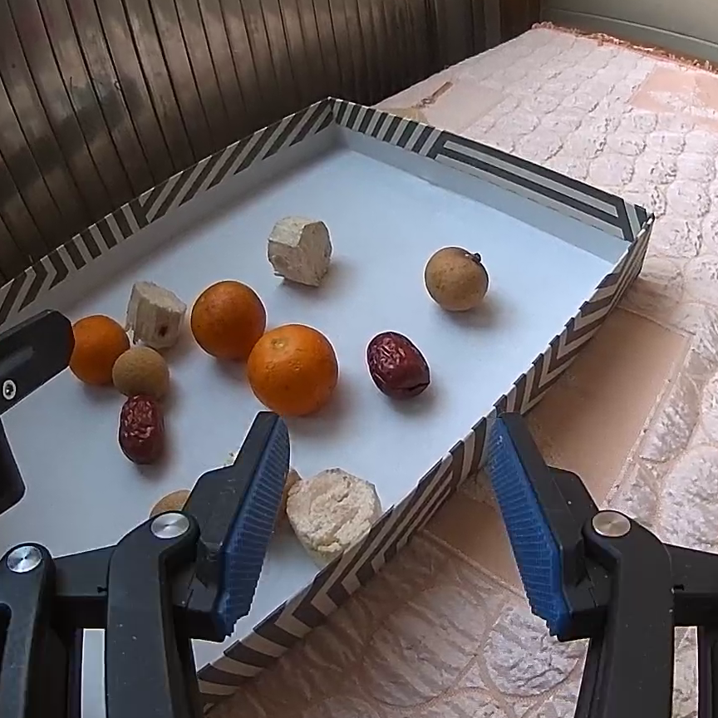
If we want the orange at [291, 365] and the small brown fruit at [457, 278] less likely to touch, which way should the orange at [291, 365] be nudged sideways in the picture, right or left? left
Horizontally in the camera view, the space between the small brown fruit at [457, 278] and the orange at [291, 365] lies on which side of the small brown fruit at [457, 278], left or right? left
